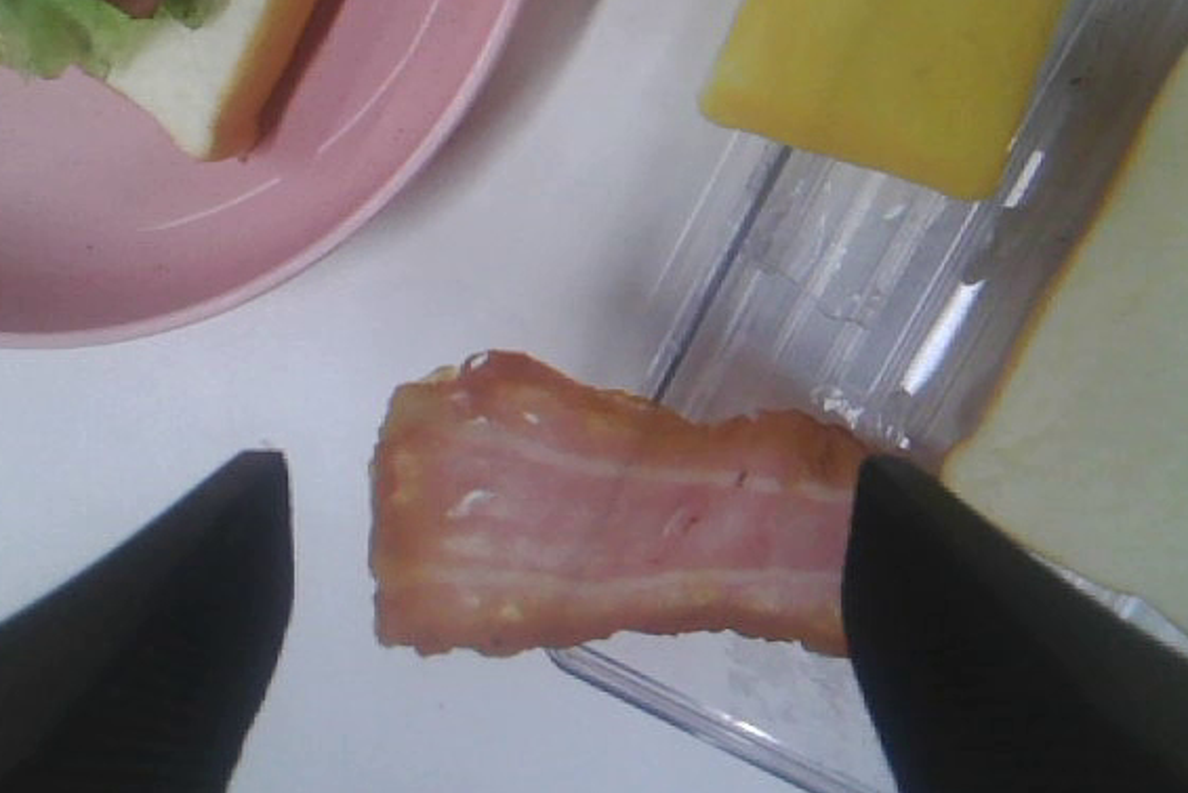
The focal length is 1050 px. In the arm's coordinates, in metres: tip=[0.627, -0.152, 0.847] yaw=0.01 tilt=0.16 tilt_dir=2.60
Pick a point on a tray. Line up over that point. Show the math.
Tray: at (861, 297)
Spot straight below the gripper: (605, 391)
Gap right in the image ≈ 0.047 m
Gap up in the image ≈ -0.003 m
Image right, in the arm's axes = (cos(yaw), sin(yaw)) = (cos(0.01), sin(0.01)) = (1.000, 0.010)
Image up, in the arm's axes = (-sin(yaw), cos(yaw)) = (-0.010, 1.000)
Move = gap right × image right + gap up × image up = 0.047 × (1.000, 0.010) + (-0.003) × (-0.010, 1.000) = (0.047, -0.003) m
Target = tip + move = (0.627, -0.152) + (0.047, -0.003) = (0.674, -0.155) m
Length of the move = √(0.047² + (-0.003)²) = 0.047 m
Already lined up (within 0.02 m)? 0.047 ≥ 0.02, so no
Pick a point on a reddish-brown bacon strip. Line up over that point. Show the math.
Reddish-brown bacon strip: at (554, 512)
Spot straight below the gripper: (605, 391)
Gap right in the image ≈ -0.007 m
Gap up in the image ≈ -0.019 m
Image right, in the arm's axes = (cos(yaw), sin(yaw)) = (cos(0.01), sin(0.01)) = (1.000, 0.010)
Image up, in the arm's axes = (-sin(yaw), cos(yaw)) = (-0.010, 1.000)
Move = gap right × image right + gap up × image up = -0.007 × (1.000, 0.010) + (-0.019) × (-0.010, 1.000) = (-0.007, -0.019) m
Target = tip + move = (0.627, -0.152) + (-0.007, -0.019) = (0.620, -0.171) m
Length of the move = √((-0.007)² + (-0.019)²) = 0.02025 m
Already lined up (within 0.02 m)? 0.02025 ≥ 0.02, so no
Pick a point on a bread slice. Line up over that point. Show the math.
Bread slice: at (202, 80)
Spot straight below the gripper: (605, 391)
Gap right in the image ≈ -0.078 m
Gap up in the image ≈ 0.041 m
Image right, in the arm's axes = (cos(yaw), sin(yaw)) = (cos(0.01), sin(0.01)) = (1.000, 0.010)
Image up, in the arm's axes = (-sin(yaw), cos(yaw)) = (-0.010, 1.000)
Move = gap right × image right + gap up × image up = -0.078 × (1.000, 0.010) + 0.041 × (-0.010, 1.000) = (-0.078, 0.040) m
Target = tip + move = (0.627, -0.152) + (-0.078, 0.040) = (0.549, -0.112) m
Length of the move = √((-0.078)² + 0.040²) = 0.088 m
Already lined up (within 0.02 m)? 0.088 ≥ 0.02, so no
